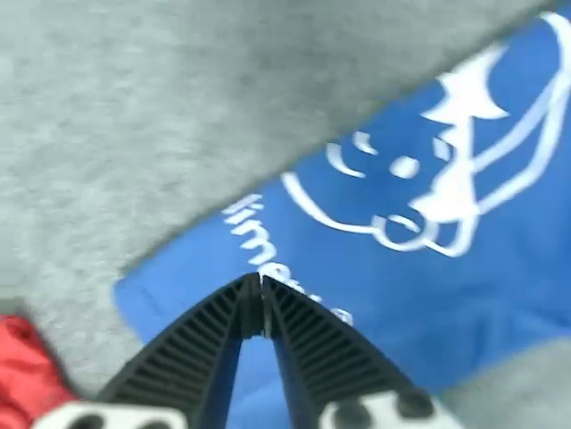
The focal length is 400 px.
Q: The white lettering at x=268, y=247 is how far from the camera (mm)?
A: Somewhere near 215mm.
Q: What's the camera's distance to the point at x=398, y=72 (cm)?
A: I'd say 20cm.
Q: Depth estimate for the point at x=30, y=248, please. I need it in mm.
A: The camera is 223mm from the point at x=30, y=248.
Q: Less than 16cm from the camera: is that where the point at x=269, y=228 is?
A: No
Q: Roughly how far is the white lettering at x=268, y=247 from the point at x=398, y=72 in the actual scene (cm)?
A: I get 11cm.
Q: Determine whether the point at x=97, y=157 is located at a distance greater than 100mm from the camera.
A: Yes
